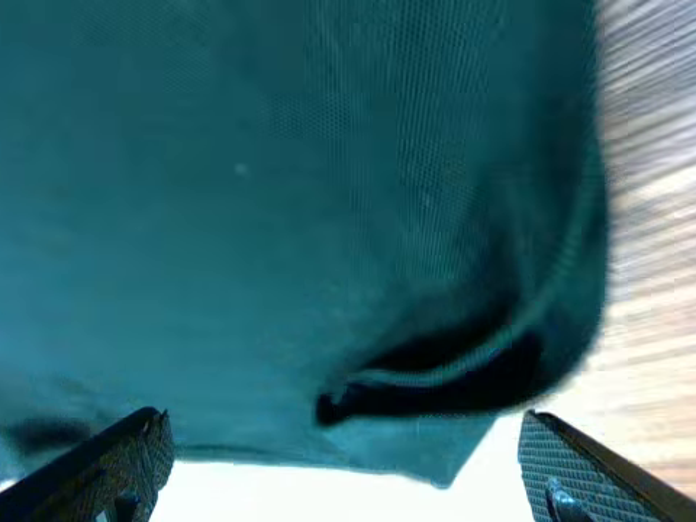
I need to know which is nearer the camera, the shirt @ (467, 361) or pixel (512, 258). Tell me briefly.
That's pixel (512, 258).
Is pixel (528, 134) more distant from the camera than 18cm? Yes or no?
No.
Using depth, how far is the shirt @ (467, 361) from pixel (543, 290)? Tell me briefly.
Somewhere around 3.8cm.
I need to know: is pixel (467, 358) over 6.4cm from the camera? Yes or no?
Yes.
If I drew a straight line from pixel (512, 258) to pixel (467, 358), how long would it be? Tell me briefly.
Around 4.4cm, point to point.
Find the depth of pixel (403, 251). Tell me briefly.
Around 12.4cm.
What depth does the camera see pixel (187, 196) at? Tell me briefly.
About 12.8cm.
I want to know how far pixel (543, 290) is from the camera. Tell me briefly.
Estimated at 12.0cm.
